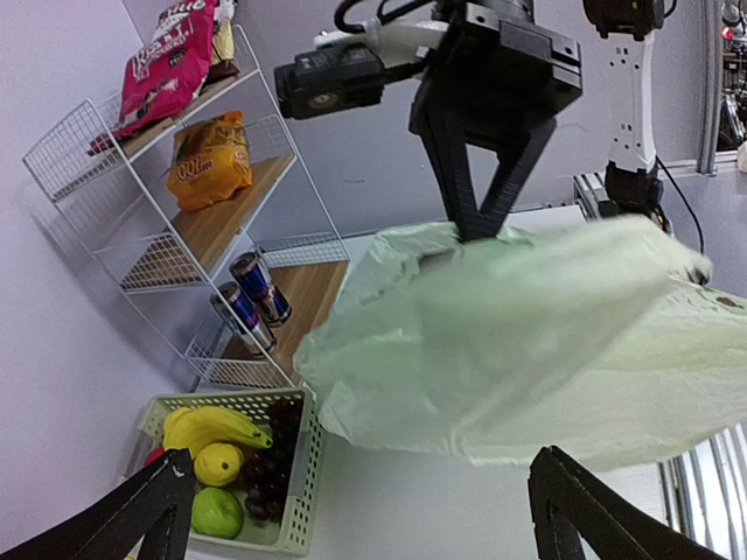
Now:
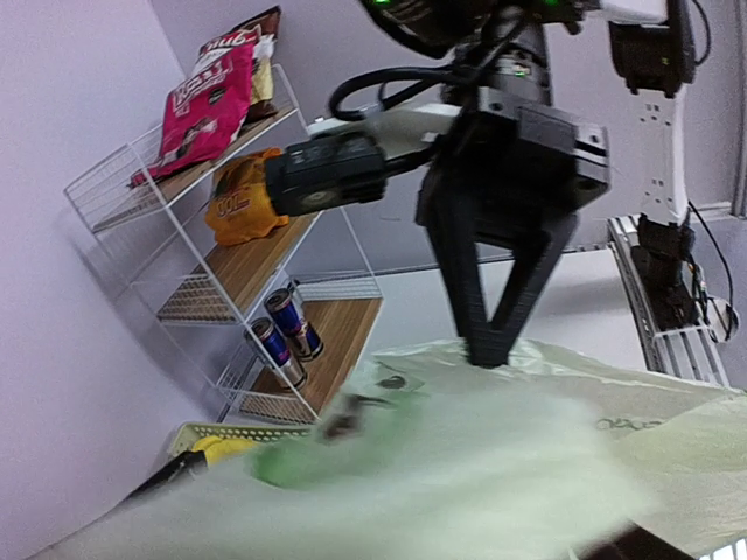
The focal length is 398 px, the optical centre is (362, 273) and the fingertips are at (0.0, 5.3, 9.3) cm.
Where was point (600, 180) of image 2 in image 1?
[575, 85]
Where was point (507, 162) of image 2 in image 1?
[490, 69]
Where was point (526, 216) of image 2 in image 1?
[509, 118]
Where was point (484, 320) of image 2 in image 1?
[474, 205]
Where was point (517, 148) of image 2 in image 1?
[499, 55]
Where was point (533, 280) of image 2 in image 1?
[517, 173]
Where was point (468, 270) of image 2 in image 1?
[459, 161]
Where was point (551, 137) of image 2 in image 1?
[529, 45]
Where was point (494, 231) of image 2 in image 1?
[480, 132]
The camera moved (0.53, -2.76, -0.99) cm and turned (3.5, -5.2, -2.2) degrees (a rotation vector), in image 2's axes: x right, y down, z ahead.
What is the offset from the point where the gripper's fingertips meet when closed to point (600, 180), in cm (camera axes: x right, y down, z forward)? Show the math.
Same point in image 1: (575, 85)
Lens distortion: too large to triangulate
Depth by eye ≈ 13.7 cm
Right of the camera ≈ 9.5 cm
Down from the camera ≈ -3.7 cm
Offset = (right, down, depth) − fingertips = (9.5, -3.7, 13.7) − (0.0, 5.3, 9.3) = (9.5, -9.0, 4.4) cm
Is that point where the fingertips would close? no
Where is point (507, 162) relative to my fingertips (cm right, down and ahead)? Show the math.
Same point in image 1: (490, 69)
Lens distortion: too large to triangulate
Depth by eye ≈ 15.0 cm
Right of the camera ≈ 5.9 cm
Down from the camera ≈ -4.5 cm
Offset = (right, down, depth) − fingertips = (5.9, -4.5, 15.0) − (0.0, 5.3, 9.3) = (5.9, -9.8, 5.7) cm
Is that point where the fingertips would close? no
